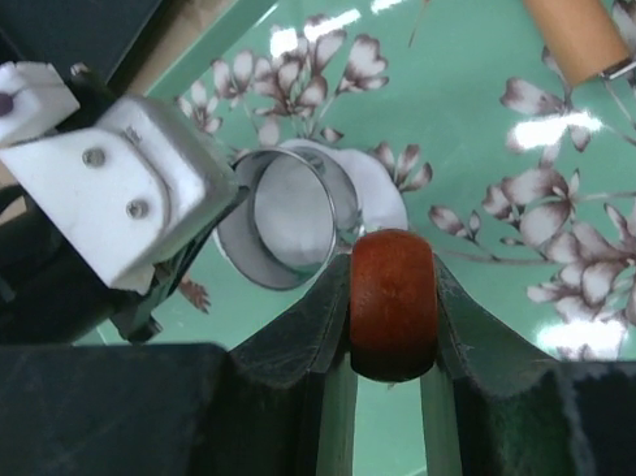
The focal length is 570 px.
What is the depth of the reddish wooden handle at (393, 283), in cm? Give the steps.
Actual size ≈ 3.0 cm
Endpoints: (393, 230), (393, 381)
Size in pixels = 381 - 230 = 151 px
Distance from the camera = focal length · actual size / size in pixels = 570 · 3.0 / 151 = 11.3 cm
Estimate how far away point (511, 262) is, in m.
0.31
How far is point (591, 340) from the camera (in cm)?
29.9
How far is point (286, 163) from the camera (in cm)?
35.2
